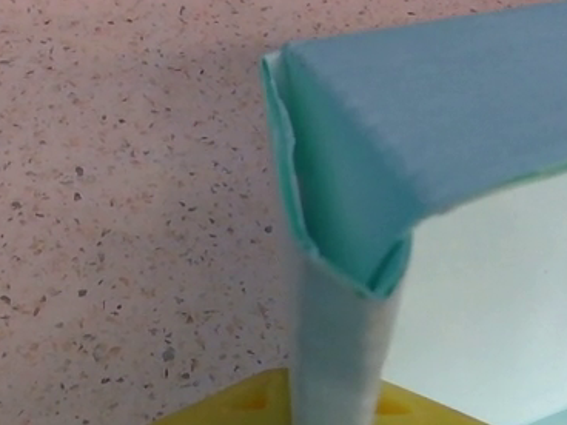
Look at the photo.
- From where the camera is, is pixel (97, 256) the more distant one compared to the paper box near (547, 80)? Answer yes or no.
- yes
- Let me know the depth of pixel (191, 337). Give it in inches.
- 8.7 inches
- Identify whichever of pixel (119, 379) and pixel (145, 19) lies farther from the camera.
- pixel (145, 19)
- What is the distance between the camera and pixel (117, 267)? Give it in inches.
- 9.0 inches
